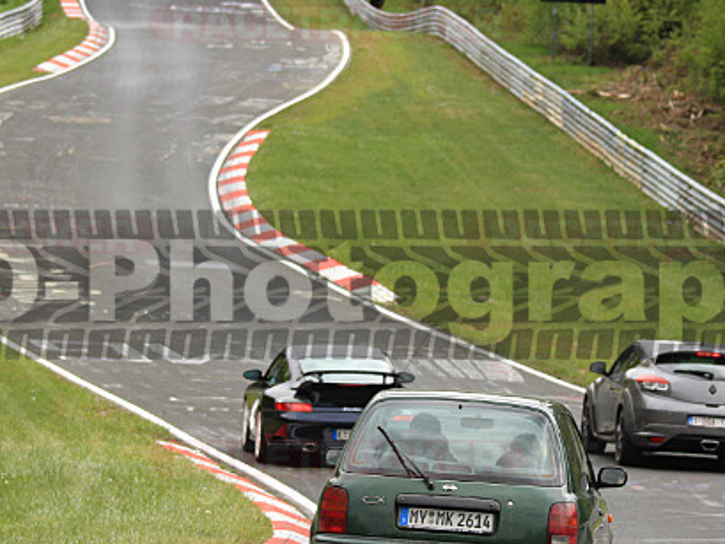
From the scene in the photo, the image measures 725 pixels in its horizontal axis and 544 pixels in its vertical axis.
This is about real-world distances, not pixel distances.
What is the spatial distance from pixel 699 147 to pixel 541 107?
543 cm

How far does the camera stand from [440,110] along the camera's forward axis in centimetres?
5073

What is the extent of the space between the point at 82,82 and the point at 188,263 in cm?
1704

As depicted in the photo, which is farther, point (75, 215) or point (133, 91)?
point (133, 91)

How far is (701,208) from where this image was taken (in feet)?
134

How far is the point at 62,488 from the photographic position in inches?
653

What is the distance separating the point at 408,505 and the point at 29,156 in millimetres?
32934

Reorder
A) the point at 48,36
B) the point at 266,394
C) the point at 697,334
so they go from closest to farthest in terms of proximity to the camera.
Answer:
1. the point at 266,394
2. the point at 697,334
3. the point at 48,36

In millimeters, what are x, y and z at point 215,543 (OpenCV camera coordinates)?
(-1123, 2070, 14053)

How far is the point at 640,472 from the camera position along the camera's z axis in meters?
20.1

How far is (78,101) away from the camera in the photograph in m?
47.4

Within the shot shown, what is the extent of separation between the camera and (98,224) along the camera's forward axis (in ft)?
120

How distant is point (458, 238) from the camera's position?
38.6 meters

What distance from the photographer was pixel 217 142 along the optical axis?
4458 cm

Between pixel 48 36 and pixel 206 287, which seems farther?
pixel 48 36

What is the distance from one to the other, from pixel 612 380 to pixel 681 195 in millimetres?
21586

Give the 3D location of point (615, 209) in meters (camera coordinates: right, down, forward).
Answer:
(5.76, -1.41, 41.84)

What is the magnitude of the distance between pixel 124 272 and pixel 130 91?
17.0 metres

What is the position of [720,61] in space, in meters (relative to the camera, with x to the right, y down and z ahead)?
(9.89, -5.82, 50.80)

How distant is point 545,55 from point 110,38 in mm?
13826

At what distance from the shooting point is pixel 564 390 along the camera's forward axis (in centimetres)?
2602

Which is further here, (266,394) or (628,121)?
(628,121)

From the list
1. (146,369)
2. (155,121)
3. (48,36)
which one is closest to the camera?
(146,369)
